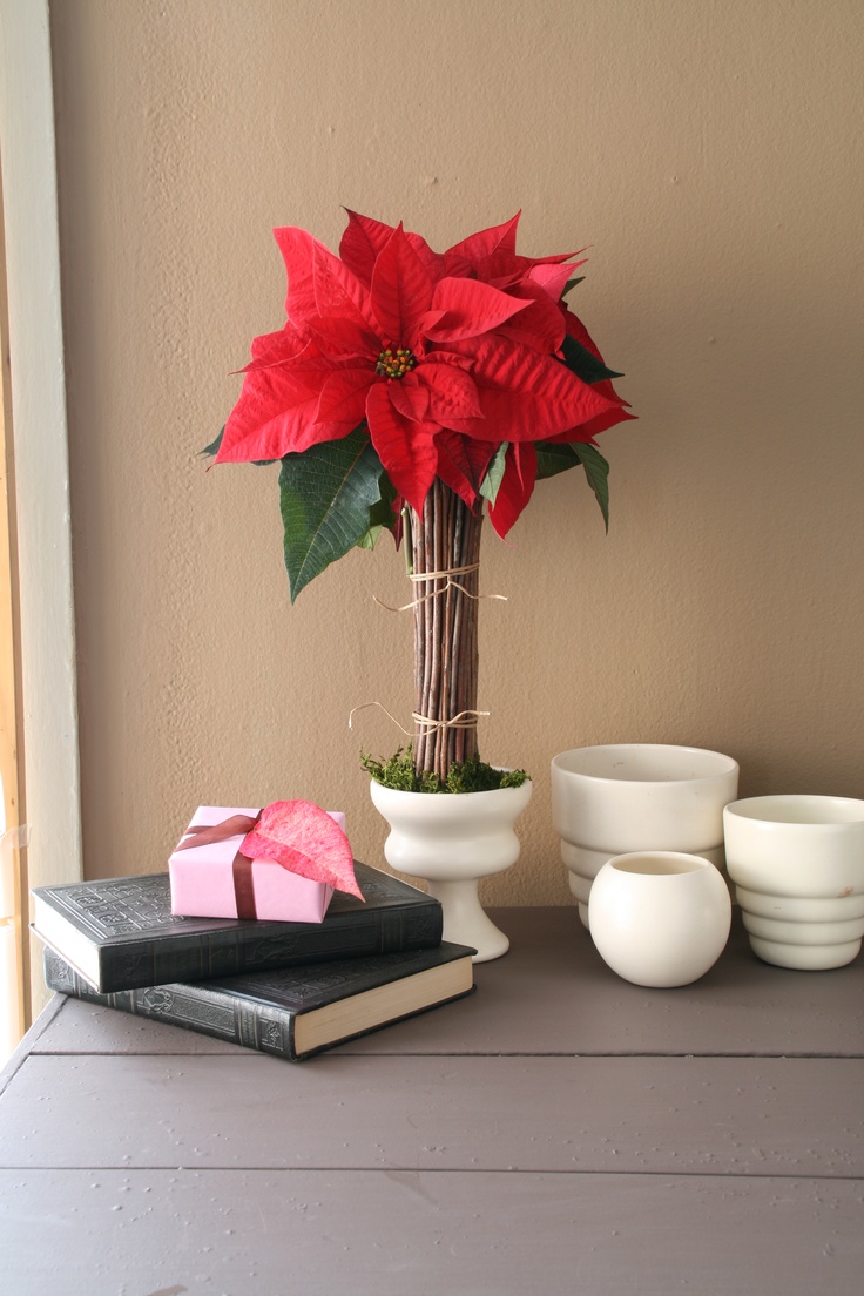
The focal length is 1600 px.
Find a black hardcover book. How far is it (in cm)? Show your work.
Location: (292, 997)
Edges: (52, 989), (472, 989)
Span in pixels = 472 − 52 = 420 px
Actual span ≈ 23.8 cm
Depth = focal length × actual span / span in pixels = 1600 × 23.8 / 420 = 90.7 cm
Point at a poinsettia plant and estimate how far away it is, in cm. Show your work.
Location: (420, 425)
Edges: (416, 235), (427, 780)
Span in pixels = √((427 − 416)² + (780 − 235)²) = 545 px
Actual span ≈ 32.7 cm
Depth = focal length × actual span / span in pixels = 1600 × 32.7 / 545 = 96.0 cm
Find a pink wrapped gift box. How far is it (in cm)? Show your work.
Location: (221, 883)
Edges: (169, 859), (329, 898)
Span in pixels = √((329 − 169)² + (898 − 859)²) = 165 px
Actual span ≈ 9.6 cm
Depth = focal length × actual span / span in pixels = 1600 × 9.6 / 165 = 93.1 cm
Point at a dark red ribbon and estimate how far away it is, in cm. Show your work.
Location: (238, 859)
Edges: (215, 823), (257, 917)
Span in pixels = √((257 − 215)² + (917 − 823)²) = 103 px
Actual span ≈ 6.1 cm
Depth = focal length × actual span / span in pixels = 1600 × 6.1 / 103 = 94.8 cm
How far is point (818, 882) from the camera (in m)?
0.985
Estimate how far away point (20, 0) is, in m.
1.120
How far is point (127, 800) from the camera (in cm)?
118.2
